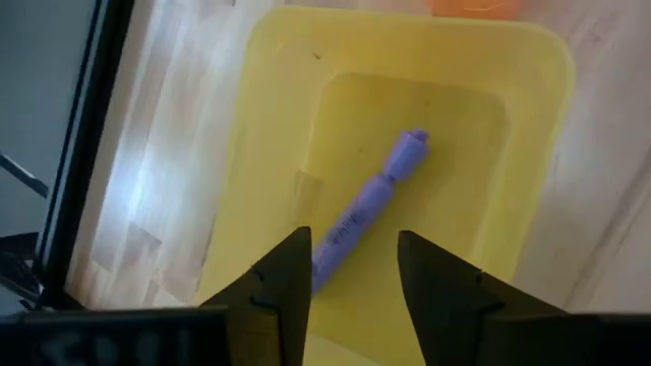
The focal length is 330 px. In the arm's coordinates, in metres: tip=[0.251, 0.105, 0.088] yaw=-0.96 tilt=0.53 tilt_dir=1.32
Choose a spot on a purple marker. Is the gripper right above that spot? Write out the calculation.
Purple marker: at (371, 198)
Where the gripper would land: (398, 226)
Error right in the image ≈ -0.011 m
Error up in the image ≈ 0.015 m
Image right, in the arm's axes = (cos(yaw), sin(yaw)) = (cos(-0.96), sin(-0.96)) = (0.574, -0.819)
Image up, in the arm's axes = (-sin(yaw), cos(yaw)) = (0.819, 0.574)
Move = error right × image right + error up × image up = -0.011 × (0.574, -0.819) + 0.015 × (0.819, 0.574) = (0.006, 0.018) m
New position = tip + move = (0.251, 0.105) + (0.006, 0.018) = (0.257, 0.123) m
Distance to move = √(0.006² + 0.018²) = 0.019 m
Lined up (within 0.02 m)? 0.019 < 0.02, so yes
